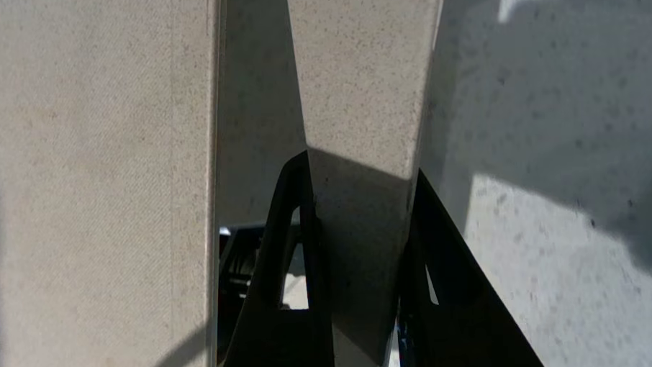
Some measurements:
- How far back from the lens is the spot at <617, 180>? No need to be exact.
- Measured from the camera, the spot at <617, 180> is 17 centimetres away.
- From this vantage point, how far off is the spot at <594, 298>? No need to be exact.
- The camera is separated from the spot at <594, 298> by 19 centimetres.
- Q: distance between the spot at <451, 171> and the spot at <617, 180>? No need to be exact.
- From the spot at <451, 171> to the spot at <617, 180> it is 6 centimetres.
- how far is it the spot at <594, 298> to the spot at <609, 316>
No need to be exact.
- Going straight from the spot at <594, 298> to the spot at <609, 316> covers 1 centimetre.
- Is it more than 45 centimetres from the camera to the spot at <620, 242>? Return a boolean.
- false
